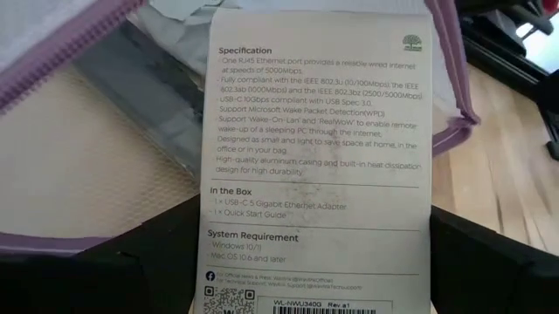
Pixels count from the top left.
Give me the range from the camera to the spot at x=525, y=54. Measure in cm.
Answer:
43.4
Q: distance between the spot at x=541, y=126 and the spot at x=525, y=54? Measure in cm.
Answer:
12.5
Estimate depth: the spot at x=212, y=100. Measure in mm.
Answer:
93
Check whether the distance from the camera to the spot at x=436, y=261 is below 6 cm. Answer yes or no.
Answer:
no
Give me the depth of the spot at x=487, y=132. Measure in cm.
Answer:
33.0
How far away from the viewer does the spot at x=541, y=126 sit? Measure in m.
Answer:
0.392
